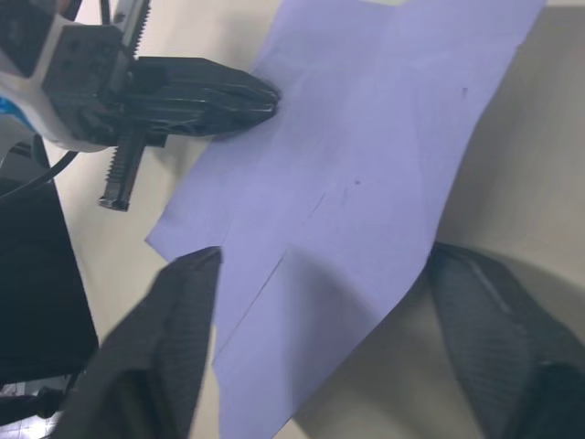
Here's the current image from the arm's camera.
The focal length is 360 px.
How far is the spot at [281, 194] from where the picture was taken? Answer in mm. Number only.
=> 133
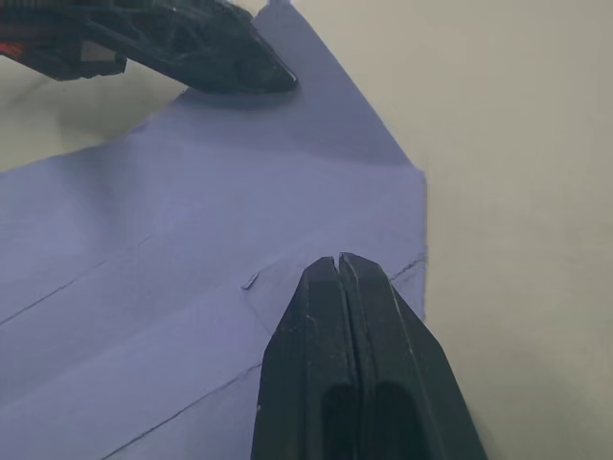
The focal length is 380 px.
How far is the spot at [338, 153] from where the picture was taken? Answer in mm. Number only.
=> 130
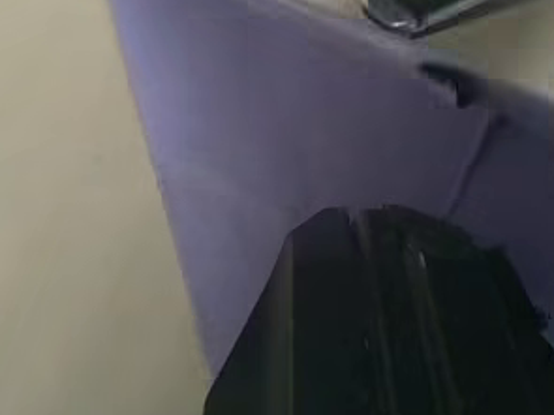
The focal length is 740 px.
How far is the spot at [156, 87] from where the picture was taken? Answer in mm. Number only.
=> 104
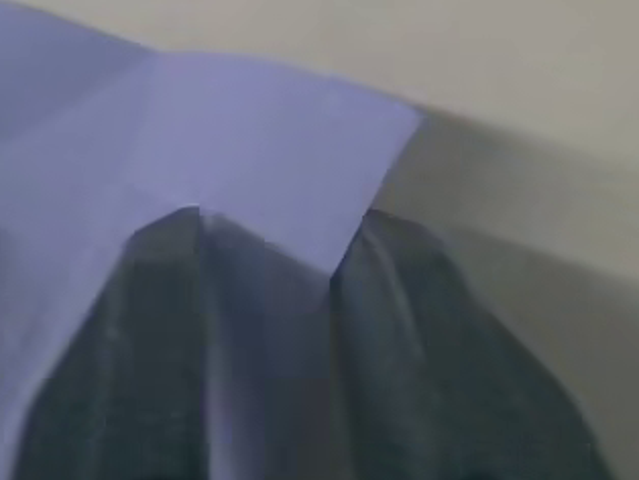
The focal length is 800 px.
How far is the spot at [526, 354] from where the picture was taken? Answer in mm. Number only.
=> 74
